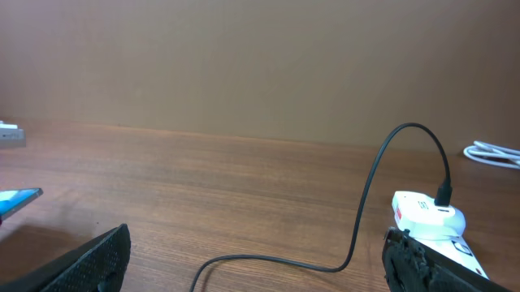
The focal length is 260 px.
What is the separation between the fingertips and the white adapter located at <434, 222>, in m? Estimated at 0.293 m.
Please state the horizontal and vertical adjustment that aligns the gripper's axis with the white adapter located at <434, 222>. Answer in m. Shift 0.202 m right and 0.134 m down.
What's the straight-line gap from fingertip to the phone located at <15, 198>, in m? Distance is 0.394 m.
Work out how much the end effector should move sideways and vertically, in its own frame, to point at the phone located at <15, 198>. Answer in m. Go 0.312 m left and 0.130 m down.
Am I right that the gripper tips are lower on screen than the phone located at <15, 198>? Yes.
